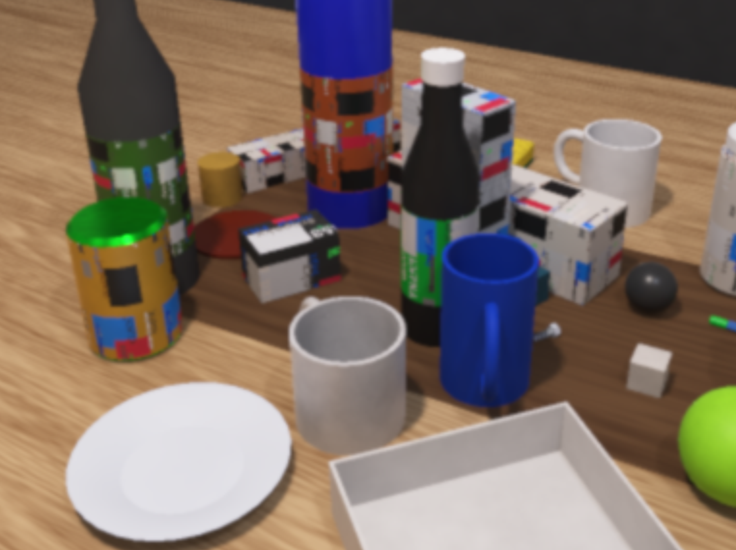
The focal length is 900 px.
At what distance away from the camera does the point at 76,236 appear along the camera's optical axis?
0.658 meters

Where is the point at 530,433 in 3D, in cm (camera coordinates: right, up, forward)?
(10.6, -10.3, 59.4)

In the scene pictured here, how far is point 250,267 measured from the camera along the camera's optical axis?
77.8cm

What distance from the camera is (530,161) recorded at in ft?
3.251

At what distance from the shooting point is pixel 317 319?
0.640m

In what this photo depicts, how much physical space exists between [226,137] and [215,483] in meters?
0.569

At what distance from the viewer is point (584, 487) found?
1.916ft

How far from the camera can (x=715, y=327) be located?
2.393 ft

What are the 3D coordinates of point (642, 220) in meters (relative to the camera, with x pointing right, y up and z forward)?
(0.270, 0.054, 0.875)

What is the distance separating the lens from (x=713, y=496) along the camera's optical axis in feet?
1.828

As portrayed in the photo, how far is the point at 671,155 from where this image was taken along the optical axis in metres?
1.010

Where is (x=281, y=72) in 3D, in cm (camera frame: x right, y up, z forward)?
(-12.5, 29.1, 126.8)

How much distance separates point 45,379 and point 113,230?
0.129 meters

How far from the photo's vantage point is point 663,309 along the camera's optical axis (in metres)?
0.732
